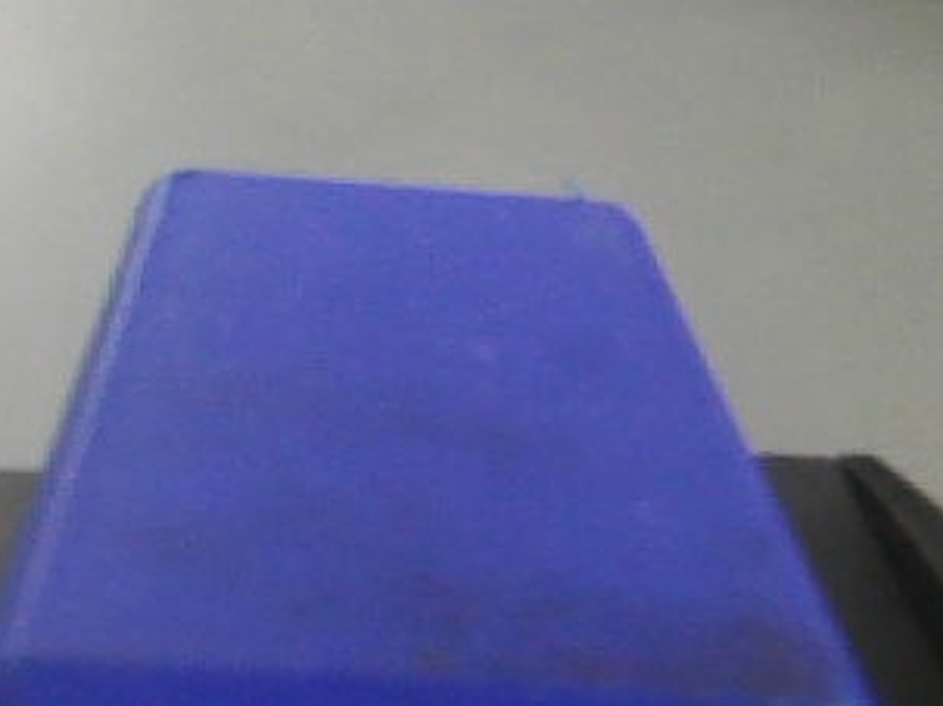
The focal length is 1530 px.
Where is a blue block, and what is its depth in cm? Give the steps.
Position in the image: (418, 632)
Endpoints: (14, 559), (804, 559)
Size in the image = 804 - 14 = 790 px
True size ≈ 4.2 cm
Distance from the camera = focal length × true size / size in the image = 1530 × 4.2 / 790 = 8.1 cm
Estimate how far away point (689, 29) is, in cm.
224.1
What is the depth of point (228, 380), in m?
0.097
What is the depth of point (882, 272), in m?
1.800
